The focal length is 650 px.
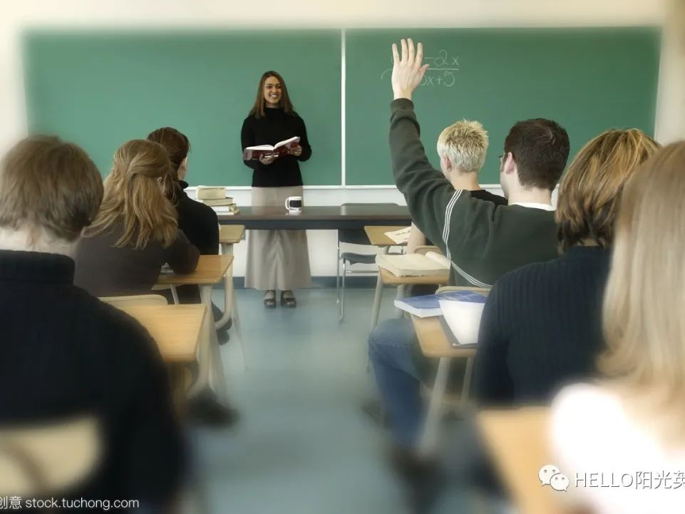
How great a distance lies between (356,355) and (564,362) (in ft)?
7.90

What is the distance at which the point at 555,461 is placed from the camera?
0.85m

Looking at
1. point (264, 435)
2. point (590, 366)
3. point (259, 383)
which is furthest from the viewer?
point (259, 383)

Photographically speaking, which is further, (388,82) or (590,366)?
(388,82)

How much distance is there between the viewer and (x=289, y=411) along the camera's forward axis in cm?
289

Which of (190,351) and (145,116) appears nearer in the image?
(190,351)

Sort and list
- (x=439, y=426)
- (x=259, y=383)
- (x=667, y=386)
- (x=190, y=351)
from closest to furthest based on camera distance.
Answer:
(x=667, y=386)
(x=190, y=351)
(x=439, y=426)
(x=259, y=383)

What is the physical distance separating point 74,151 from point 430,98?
3.97 meters

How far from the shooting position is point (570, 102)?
4.92 metres

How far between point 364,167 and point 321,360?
197cm

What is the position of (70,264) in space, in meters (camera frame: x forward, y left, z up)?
(1.11, 0.46, -0.01)

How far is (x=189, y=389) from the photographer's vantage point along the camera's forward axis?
7.23 ft

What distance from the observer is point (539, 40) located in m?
4.82

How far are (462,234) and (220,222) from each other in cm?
234

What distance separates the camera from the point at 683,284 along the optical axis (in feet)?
2.45

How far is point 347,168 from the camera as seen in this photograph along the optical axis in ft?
16.5

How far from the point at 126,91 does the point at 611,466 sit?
15.6 feet

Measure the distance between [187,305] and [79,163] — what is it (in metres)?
0.84

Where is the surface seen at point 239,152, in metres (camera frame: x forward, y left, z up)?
(4.97, 0.79, 0.80)

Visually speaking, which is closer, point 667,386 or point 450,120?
point 667,386

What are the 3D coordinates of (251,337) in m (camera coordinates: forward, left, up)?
(3.92, 0.55, -0.49)

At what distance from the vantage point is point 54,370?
1.05 metres

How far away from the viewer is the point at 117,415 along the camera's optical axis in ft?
3.67
